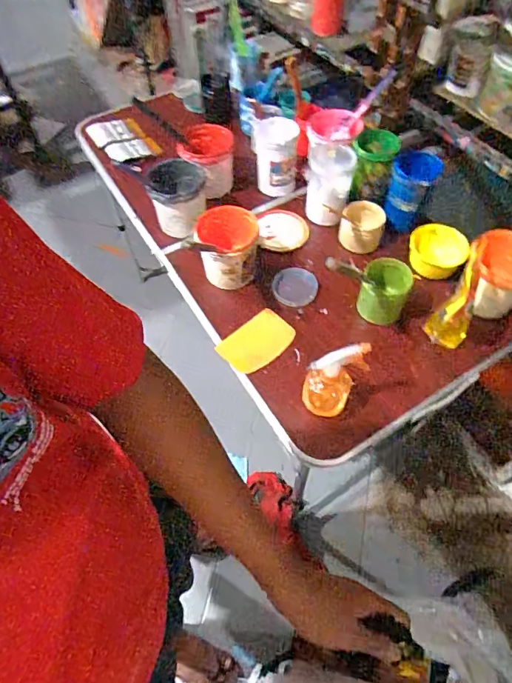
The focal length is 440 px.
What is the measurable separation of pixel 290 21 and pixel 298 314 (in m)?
1.069

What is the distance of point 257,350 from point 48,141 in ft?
5.177

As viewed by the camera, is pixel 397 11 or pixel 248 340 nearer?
pixel 248 340

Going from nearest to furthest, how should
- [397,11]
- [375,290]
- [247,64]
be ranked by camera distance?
1. [375,290]
2. [397,11]
3. [247,64]

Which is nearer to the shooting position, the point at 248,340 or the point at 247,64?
the point at 248,340

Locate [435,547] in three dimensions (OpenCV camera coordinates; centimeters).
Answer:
(54.1, 61.9, 133.5)

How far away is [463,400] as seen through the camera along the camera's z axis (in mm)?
1360

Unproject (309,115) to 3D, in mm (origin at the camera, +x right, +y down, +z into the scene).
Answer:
(135, -567, 1114)

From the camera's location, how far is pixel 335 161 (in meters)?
0.968

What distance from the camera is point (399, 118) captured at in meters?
1.199

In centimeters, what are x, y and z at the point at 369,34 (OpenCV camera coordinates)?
(30.4, -82.1, 118.4)

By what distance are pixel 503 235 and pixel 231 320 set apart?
1.873 feet

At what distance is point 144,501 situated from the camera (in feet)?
1.455

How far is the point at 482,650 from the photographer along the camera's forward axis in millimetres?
782

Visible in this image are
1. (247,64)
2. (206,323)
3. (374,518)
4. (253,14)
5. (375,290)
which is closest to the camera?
(375,290)

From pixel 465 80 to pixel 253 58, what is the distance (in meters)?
0.565

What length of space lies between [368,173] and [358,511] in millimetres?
972

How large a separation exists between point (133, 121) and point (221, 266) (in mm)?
592

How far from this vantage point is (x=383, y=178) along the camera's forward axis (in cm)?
94.7

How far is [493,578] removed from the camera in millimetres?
1270

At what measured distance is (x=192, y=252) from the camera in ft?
3.241

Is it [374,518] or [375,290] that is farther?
[374,518]

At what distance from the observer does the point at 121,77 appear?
8.082 feet
